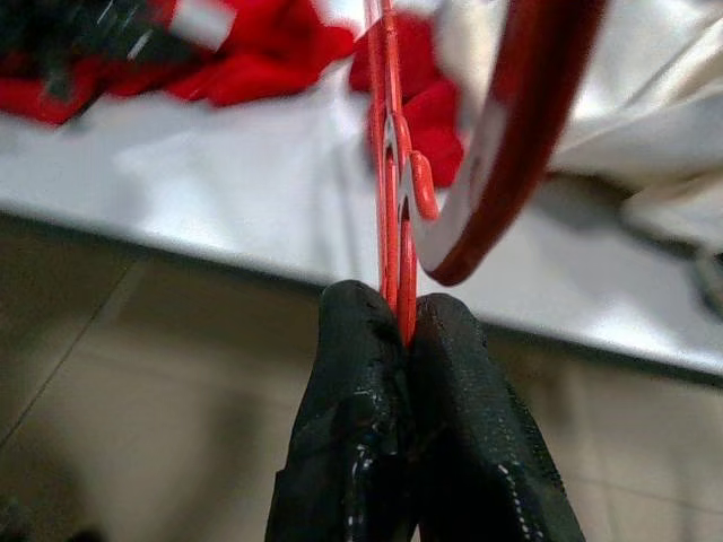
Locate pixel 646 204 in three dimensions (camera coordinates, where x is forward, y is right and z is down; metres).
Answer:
(0.259, 0.163, -0.035)

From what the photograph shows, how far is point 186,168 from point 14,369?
88.1 cm

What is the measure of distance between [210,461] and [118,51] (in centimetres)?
77.8

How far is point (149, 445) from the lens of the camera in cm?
83.3

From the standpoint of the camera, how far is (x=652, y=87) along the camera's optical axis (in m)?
0.248

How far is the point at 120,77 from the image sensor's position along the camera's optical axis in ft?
0.828

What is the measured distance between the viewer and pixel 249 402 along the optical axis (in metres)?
0.883

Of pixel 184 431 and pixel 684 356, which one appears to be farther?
pixel 184 431

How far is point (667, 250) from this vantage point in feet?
0.884

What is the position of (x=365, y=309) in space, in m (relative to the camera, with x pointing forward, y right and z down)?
(0.078, 0.000, 0.008)

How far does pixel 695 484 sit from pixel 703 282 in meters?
0.943

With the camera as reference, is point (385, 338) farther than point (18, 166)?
No

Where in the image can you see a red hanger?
[395, 169]

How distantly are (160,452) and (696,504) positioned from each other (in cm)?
105.3

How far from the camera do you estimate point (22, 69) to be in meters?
0.223

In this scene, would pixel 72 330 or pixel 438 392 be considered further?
pixel 72 330

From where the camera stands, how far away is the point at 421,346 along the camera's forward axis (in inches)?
2.93

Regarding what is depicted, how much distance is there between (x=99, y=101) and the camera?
0.252 meters
